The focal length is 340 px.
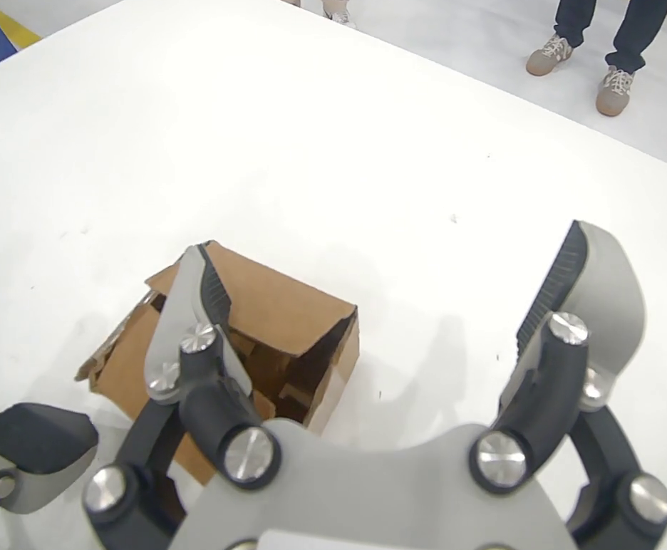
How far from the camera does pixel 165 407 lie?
0.088 meters

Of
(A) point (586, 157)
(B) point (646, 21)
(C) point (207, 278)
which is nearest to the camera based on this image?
(C) point (207, 278)

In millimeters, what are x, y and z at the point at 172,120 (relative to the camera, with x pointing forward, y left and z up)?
(312, 149, 145)

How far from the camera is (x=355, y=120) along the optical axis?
308 millimetres

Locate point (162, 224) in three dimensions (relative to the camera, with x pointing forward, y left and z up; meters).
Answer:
(0.265, 0.128, 0.040)

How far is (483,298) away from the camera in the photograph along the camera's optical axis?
0.764ft

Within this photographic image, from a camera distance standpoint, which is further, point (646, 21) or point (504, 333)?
point (646, 21)

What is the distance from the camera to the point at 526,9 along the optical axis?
4.922ft

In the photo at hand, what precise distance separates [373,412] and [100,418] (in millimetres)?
158

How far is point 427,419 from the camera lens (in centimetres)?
20.6

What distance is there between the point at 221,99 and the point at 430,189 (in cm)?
22.5

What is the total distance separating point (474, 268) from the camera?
242mm

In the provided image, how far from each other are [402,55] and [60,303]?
1.305 feet

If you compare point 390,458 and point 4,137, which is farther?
point 4,137

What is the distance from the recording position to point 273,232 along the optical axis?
260 mm

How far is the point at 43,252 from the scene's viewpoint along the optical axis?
0.258 metres

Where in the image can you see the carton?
(333,375)

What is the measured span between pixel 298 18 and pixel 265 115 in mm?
190
